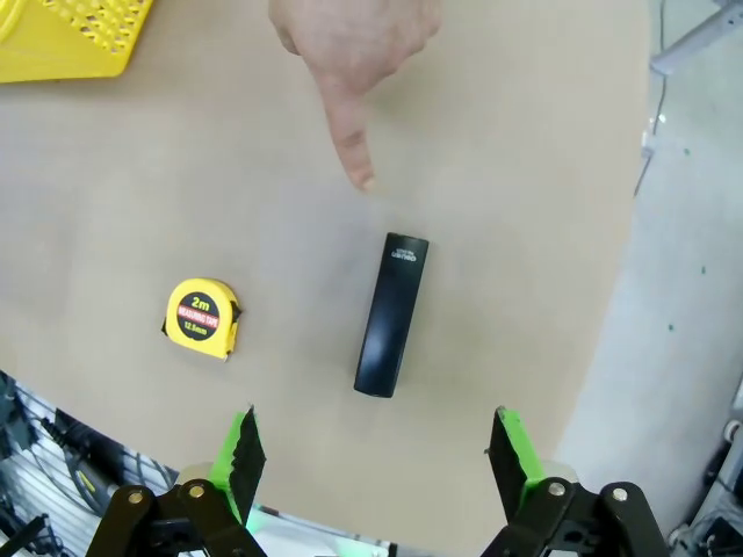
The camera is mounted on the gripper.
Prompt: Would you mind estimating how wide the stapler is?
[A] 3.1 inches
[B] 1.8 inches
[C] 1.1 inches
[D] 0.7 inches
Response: [C] 1.1 inches

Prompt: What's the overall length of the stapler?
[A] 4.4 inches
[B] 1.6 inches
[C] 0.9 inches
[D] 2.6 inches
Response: [A] 4.4 inches

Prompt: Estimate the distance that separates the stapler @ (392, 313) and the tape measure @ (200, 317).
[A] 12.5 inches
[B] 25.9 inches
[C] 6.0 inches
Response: [C] 6.0 inches

